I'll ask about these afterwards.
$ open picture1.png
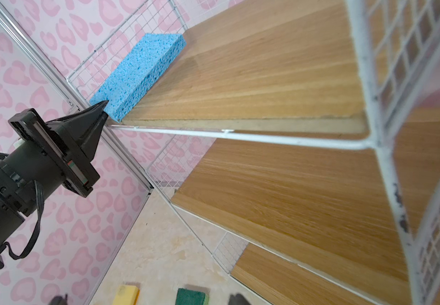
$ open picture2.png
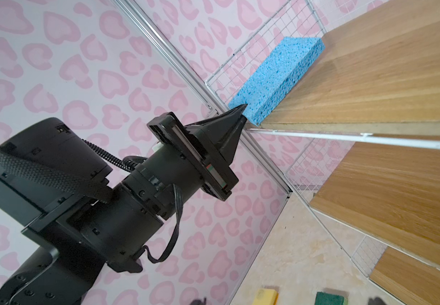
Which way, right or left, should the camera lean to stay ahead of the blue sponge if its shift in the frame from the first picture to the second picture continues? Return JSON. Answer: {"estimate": "right"}
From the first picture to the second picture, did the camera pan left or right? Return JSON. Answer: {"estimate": "left"}
